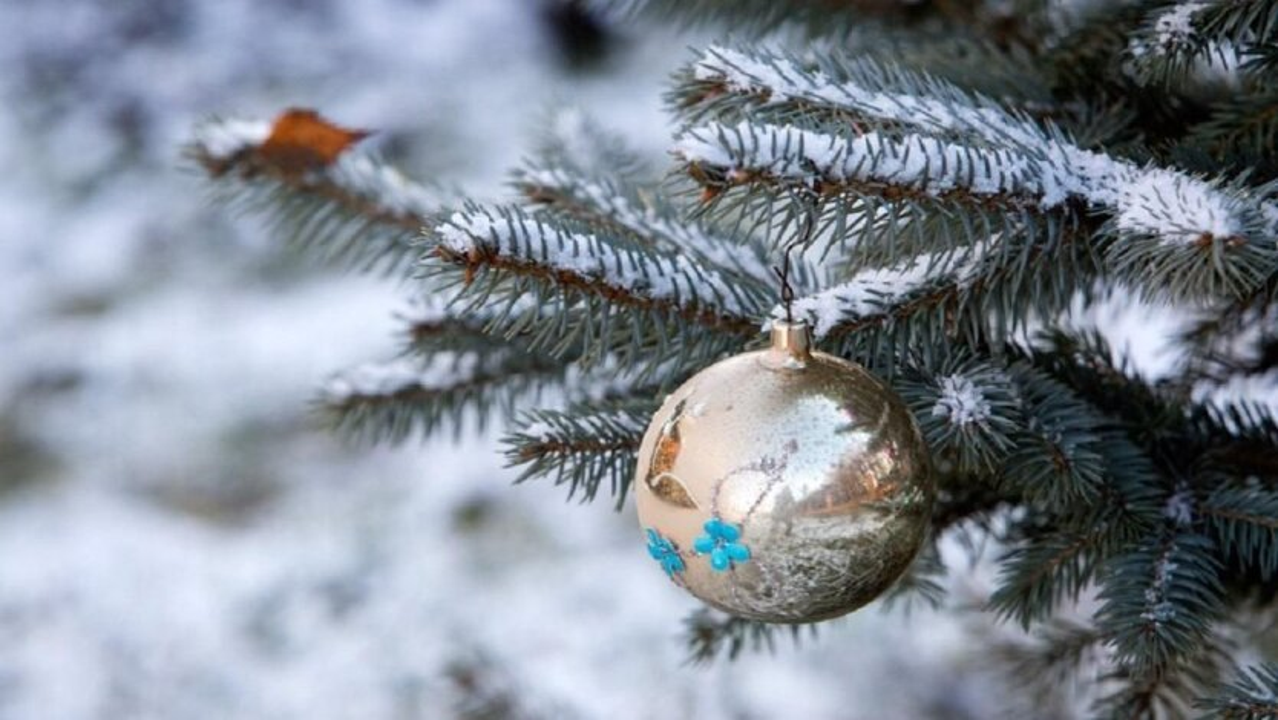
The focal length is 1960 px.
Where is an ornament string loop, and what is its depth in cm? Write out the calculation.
Position in the image: (788, 255)
Edge pixels: (786, 322), (811, 198)
Span in the image = √((811 - 786)² + (322 - 198)²) = 126 px
Real span ≈ 2.6 cm
Distance = focal length × real span / span in the image = 1960 × 2.6 / 126 = 40.4 cm
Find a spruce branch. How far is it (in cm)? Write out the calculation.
Position in the image: (593, 288)
Edge pixels: (434, 245), (756, 331)
Span in the image = √((756 - 434)² + (331 - 245)²) = 333 px
Real span ≈ 7.4 cm
Distance = focal length × real span / span in the image = 1960 × 7.4 / 333 = 43.6 cm
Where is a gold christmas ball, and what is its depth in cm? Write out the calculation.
Position in the image: (785, 484)
Edge pixels: (638, 472), (932, 497)
Span in the image = √((932 - 638)² + (497 - 472)²) = 295 px
Real span ≈ 6.3 cm
Distance = focal length × real span / span in the image = 1960 × 6.3 / 295 = 41.9 cm
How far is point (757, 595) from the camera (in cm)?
42.1
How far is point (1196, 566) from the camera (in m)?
0.454
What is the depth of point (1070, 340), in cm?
50.6
